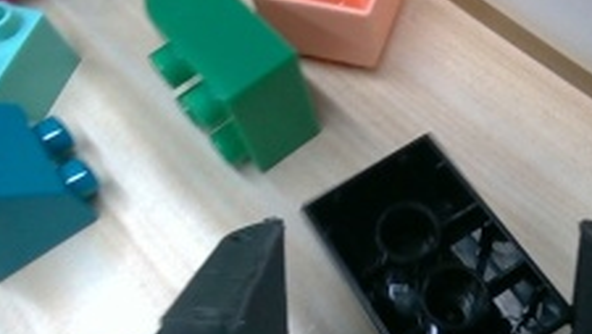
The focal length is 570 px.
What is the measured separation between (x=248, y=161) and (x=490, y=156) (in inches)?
2.45

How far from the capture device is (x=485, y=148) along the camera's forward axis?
141 millimetres

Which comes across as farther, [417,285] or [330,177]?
[330,177]

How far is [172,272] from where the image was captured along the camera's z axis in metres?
0.141

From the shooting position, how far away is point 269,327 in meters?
0.083

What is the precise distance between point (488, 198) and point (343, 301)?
0.141ft

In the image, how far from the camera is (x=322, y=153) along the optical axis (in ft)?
0.491

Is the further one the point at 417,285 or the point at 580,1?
the point at 580,1

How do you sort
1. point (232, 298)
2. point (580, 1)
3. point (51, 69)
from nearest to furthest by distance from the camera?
point (232, 298), point (580, 1), point (51, 69)

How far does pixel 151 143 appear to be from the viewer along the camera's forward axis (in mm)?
162

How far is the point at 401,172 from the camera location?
3.90 inches

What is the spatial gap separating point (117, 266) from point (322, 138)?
0.197 ft

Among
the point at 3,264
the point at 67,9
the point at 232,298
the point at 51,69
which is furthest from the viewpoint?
the point at 67,9

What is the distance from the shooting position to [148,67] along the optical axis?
17.6 cm

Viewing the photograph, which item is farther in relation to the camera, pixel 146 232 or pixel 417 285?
pixel 146 232

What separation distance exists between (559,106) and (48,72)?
139 millimetres

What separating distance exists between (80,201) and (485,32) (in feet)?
0.379

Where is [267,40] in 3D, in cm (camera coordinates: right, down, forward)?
(-0.6, -2.7, 13.0)

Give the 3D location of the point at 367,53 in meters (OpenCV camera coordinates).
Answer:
(0.019, -0.029, 0.151)

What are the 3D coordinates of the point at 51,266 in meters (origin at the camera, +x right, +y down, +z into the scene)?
(-0.059, 0.025, 0.148)

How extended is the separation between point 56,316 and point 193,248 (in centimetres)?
3.5

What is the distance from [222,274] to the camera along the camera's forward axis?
0.081 meters

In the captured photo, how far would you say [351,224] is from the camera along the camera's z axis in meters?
0.100
